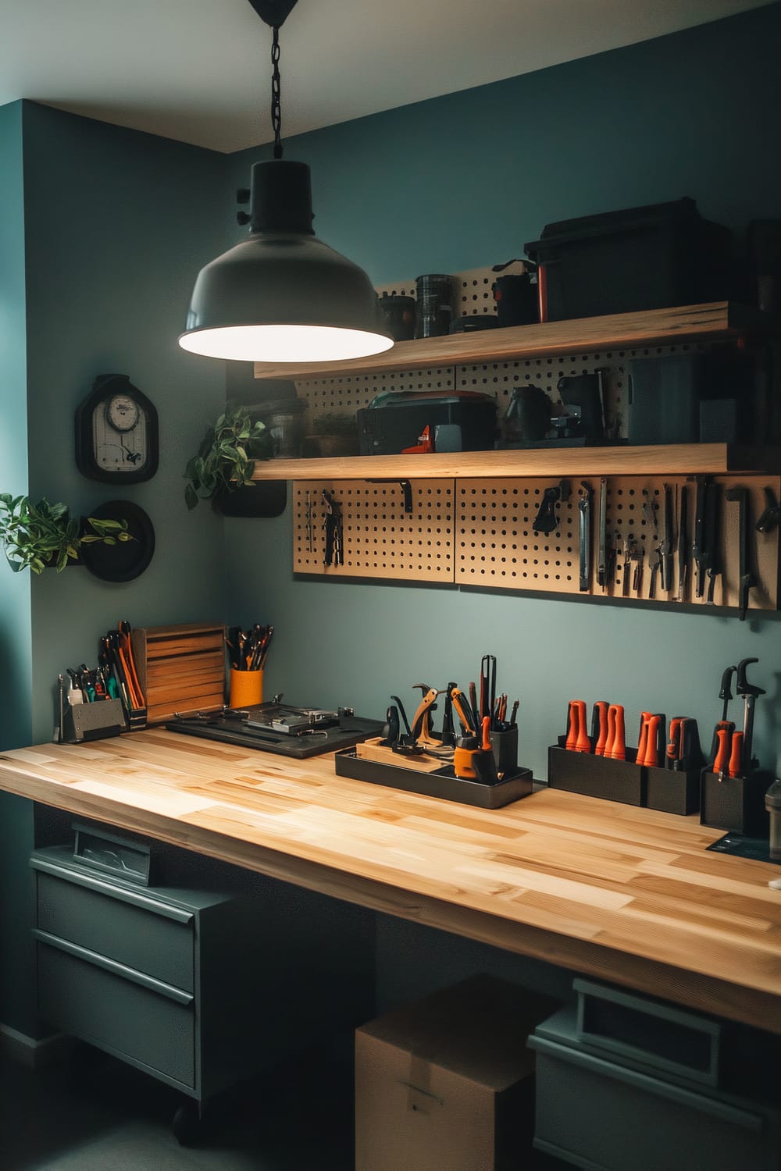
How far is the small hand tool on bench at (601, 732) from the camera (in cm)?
248.0
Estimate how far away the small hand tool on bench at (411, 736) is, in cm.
258.8
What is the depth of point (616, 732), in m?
2.438
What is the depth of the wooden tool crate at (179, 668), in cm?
326.6
